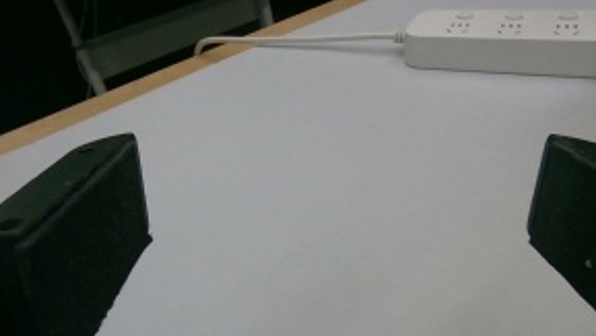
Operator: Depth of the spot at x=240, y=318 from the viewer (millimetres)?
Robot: 221 mm.
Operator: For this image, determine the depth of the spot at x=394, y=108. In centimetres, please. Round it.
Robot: 36 cm.
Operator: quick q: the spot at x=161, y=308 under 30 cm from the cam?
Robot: Yes.
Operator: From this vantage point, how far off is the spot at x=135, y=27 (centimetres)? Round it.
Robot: 170 cm.
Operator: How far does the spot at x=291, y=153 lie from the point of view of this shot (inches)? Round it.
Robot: 13 in.
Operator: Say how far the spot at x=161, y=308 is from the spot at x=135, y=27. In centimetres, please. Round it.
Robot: 167 cm.
